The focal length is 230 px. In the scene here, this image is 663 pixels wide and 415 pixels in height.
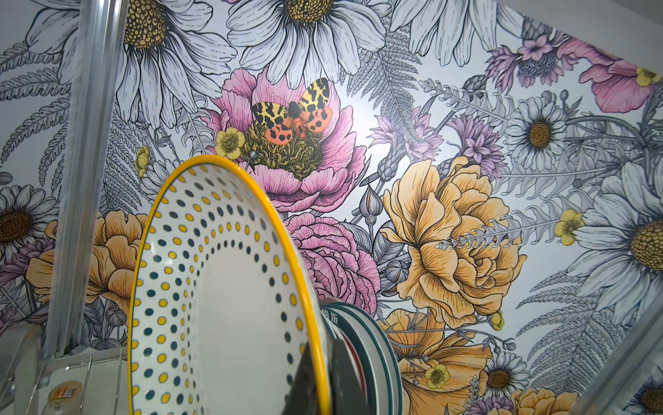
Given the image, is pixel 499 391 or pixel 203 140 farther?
pixel 499 391

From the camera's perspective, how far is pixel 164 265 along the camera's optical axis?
7.54 inches

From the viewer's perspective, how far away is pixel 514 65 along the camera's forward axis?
0.42 m

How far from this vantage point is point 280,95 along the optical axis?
437 millimetres

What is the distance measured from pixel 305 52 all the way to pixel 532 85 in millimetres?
417

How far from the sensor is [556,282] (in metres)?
0.49

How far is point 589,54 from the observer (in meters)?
0.41

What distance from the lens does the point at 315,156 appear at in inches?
18.05

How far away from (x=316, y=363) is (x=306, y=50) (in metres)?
0.48

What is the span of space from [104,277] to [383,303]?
0.62 m

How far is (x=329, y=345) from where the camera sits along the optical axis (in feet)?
0.27

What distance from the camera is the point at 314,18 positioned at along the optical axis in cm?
41.0

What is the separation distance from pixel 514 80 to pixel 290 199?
46.5 cm

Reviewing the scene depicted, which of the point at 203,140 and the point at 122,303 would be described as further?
the point at 122,303

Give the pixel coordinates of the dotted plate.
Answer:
(215, 287)

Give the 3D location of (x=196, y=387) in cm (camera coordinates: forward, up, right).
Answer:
(18.0, -12.3, -10.0)

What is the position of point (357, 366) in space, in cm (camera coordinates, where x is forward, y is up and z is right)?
(23.0, -13.8, 3.2)
